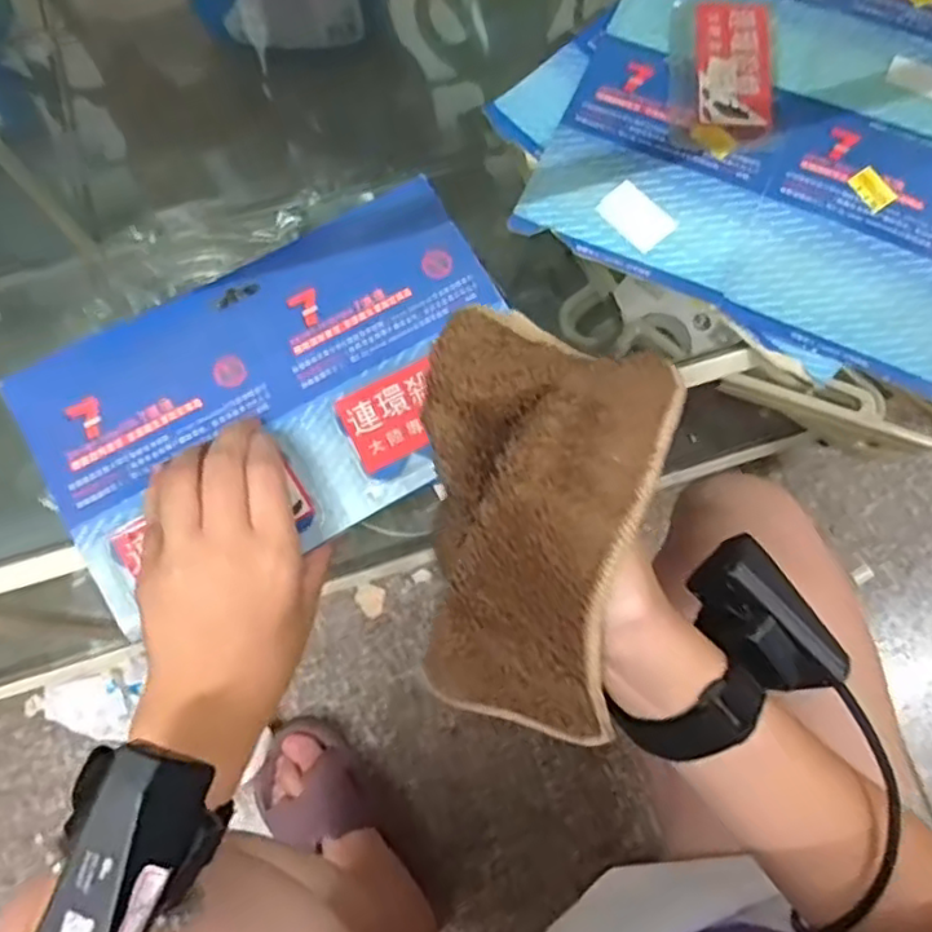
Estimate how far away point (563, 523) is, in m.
0.318
